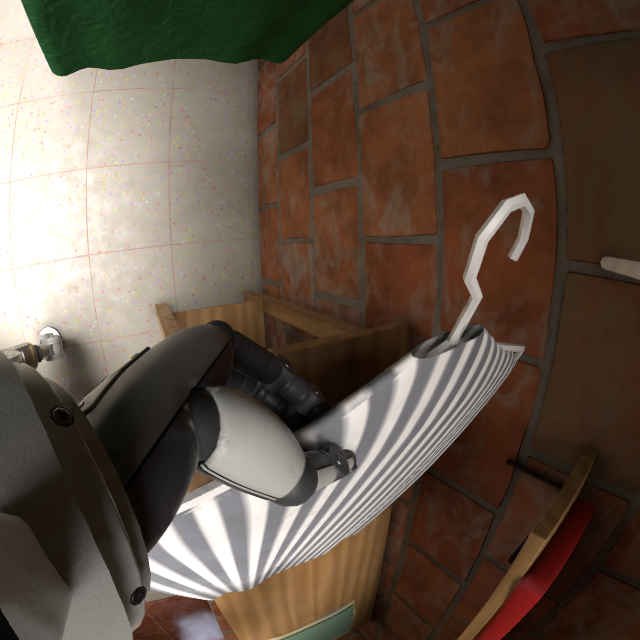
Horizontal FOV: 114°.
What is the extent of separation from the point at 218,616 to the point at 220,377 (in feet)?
6.269

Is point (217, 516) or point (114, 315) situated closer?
point (217, 516)

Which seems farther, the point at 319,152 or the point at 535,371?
the point at 319,152

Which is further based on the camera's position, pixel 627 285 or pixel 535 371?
pixel 535 371

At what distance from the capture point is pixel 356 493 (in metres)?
0.223

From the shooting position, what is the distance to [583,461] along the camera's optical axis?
0.966 ft

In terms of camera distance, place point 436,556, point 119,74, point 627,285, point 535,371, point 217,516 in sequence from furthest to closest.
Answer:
point 119,74 → point 436,556 → point 535,371 → point 627,285 → point 217,516

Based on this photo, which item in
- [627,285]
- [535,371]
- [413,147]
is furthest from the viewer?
[413,147]

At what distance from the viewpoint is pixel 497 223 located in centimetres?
9.7

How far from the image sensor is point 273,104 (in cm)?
96.9

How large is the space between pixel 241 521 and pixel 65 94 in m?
1.383

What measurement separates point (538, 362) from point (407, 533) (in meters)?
0.595

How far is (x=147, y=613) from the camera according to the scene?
3.981 feet

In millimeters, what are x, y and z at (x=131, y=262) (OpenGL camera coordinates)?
(-666, 203, -996)

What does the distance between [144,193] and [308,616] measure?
1.497 metres

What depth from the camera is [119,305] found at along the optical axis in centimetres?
100.0

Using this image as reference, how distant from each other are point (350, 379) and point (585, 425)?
1.299 feet

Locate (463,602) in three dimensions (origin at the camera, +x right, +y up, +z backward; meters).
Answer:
(0.357, -0.702, -0.527)

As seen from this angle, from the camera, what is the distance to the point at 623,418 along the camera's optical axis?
0.911ft

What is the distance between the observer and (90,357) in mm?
967

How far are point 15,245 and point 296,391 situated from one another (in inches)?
48.55

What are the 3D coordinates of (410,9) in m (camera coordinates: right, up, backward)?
(0.184, 0.630, -0.420)

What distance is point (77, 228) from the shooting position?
0.863 metres
